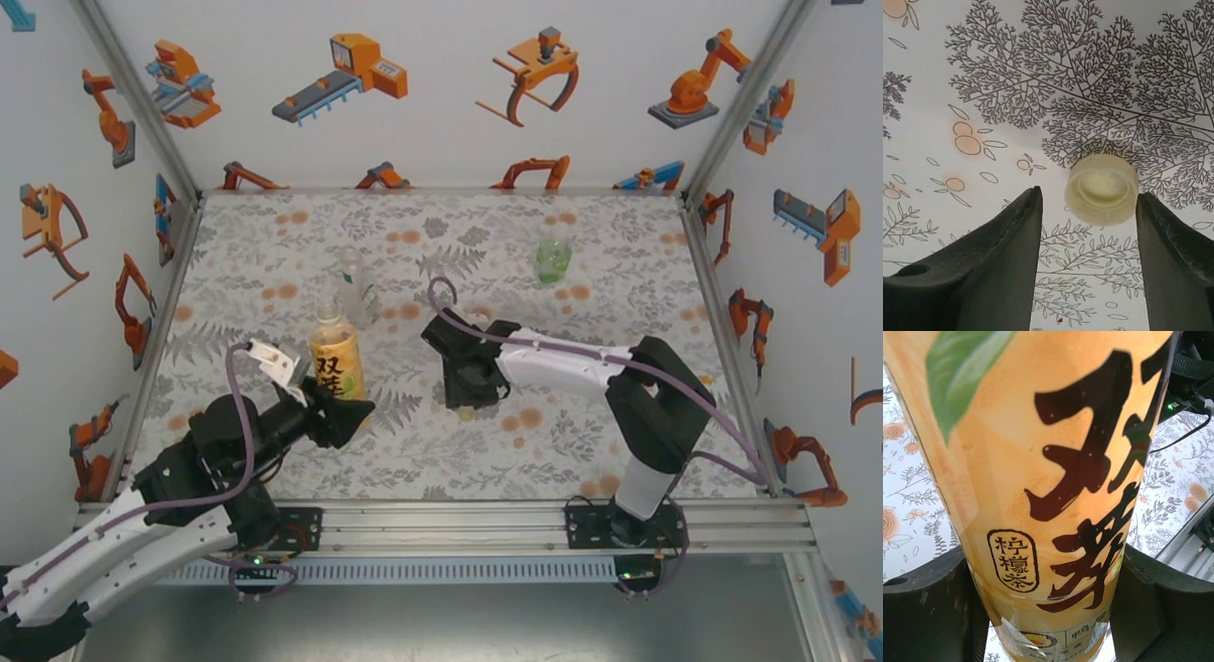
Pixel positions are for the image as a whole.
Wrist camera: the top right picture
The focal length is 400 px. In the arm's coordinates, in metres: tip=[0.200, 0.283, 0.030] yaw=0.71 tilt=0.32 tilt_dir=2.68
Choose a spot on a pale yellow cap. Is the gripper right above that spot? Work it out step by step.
Pale yellow cap: pixel (1100, 187)
Spot straight below the gripper: (1093, 178)
Gap right in the picture ≈ 0.002 m
Gap up in the picture ≈ -0.005 m
Picture right, in the arm's axes = (cos(yaw), sin(yaw)) = (cos(0.71), sin(0.71)) = (0.758, 0.652)
Picture up, in the arm's axes = (-sin(yaw), cos(yaw)) = (-0.652, 0.758)
Move = gap right × picture right + gap up × picture up = 0.002 × (0.758, 0.652) + (-0.005) × (-0.652, 0.758) = (0.005, -0.002) m
Goal = tip + move = (0.200, 0.283) + (0.005, -0.002) = (0.205, 0.281) m
Length of the move = √(0.005² + (-0.002)²) = 0.005 m
Lined up (within 0.02 m)? 0.005 < 0.02, so yes
